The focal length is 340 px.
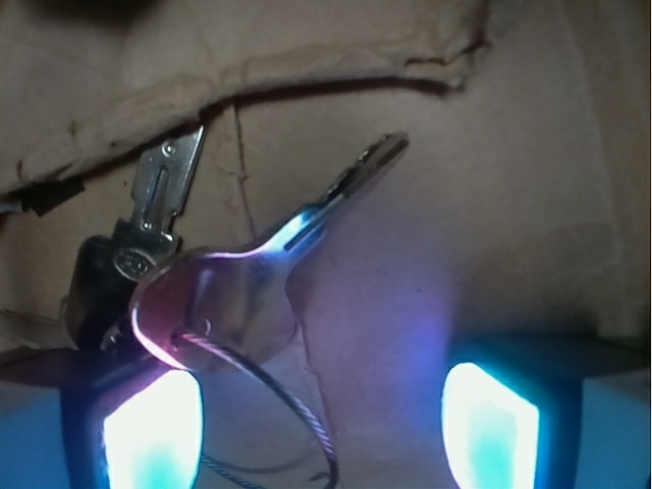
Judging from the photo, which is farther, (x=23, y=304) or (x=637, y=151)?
(x=23, y=304)

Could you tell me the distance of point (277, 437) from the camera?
0.228ft

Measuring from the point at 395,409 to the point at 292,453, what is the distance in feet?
0.080

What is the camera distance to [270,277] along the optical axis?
0.062 metres

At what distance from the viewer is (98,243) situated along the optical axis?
0.062m

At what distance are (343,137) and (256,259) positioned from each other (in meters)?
0.026

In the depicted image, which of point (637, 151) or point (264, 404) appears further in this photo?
point (264, 404)

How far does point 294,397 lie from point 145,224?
0.044 meters

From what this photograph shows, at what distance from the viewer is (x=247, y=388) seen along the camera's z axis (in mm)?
68

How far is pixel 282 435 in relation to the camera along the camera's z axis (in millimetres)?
69

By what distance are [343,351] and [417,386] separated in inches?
0.61

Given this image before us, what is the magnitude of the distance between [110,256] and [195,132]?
2.9 cm

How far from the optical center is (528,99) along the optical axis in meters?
0.050

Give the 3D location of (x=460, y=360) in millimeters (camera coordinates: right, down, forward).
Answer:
(27, 20, 59)

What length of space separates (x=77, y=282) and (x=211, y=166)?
1.48 inches

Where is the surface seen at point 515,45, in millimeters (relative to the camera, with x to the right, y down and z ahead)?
(31, -31, 48)

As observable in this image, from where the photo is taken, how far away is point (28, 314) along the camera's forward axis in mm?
70

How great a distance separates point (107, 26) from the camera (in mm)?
54

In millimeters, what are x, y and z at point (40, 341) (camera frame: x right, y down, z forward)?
(-59, 20, 68)

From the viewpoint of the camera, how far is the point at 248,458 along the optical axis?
0.072 meters
